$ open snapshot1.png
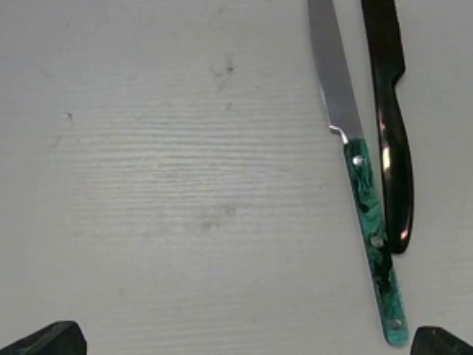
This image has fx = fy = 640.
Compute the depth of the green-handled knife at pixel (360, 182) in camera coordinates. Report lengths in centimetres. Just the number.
35.0
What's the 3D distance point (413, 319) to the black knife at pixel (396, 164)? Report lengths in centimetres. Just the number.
8.6
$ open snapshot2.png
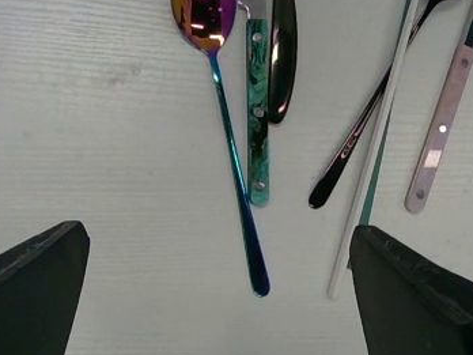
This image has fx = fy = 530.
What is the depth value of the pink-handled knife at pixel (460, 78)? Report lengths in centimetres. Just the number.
34.8
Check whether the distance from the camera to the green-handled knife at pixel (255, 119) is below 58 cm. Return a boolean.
True
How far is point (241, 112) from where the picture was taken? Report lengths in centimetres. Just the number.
33.0
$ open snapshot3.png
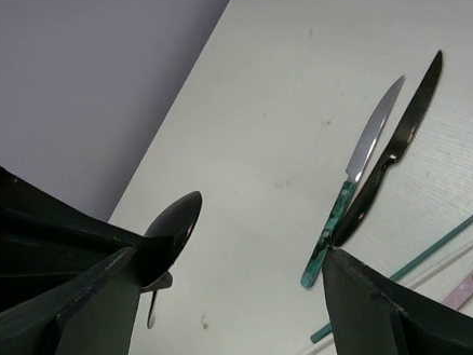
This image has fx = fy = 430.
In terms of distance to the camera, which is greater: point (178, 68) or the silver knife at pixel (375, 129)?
point (178, 68)
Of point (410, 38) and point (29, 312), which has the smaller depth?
point (29, 312)
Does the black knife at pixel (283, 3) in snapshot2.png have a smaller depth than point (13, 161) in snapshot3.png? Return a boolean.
True
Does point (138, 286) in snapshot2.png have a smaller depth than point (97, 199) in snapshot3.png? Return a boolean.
True
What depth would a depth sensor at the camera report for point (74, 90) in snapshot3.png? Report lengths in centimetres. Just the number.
62.3
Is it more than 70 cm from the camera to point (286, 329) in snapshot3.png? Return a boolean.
False
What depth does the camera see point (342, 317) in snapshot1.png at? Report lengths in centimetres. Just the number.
34.0
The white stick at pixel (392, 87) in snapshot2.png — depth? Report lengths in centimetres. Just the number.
33.4
